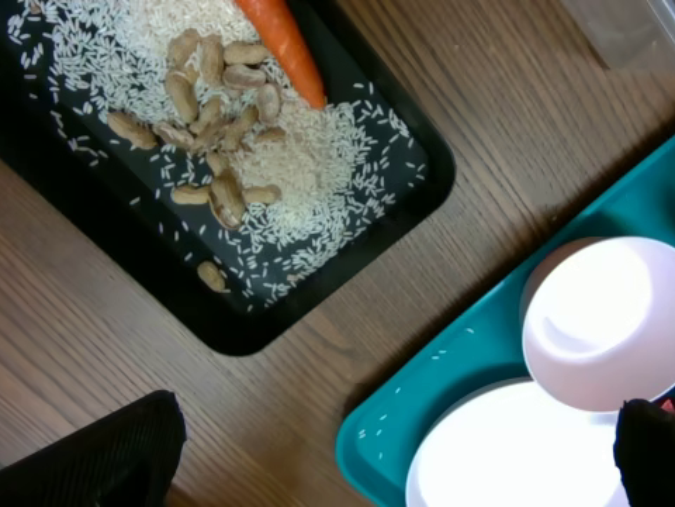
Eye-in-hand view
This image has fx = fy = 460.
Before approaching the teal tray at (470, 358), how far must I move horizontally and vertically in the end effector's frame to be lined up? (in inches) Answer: 2.0 right, 5.7 down
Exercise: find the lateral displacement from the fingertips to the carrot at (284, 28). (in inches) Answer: 2.5 left
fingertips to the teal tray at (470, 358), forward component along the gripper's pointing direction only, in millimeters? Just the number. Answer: 198
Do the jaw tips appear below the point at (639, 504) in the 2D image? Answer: no
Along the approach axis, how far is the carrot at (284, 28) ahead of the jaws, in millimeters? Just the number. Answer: 203
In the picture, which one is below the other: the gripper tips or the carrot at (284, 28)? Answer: the gripper tips
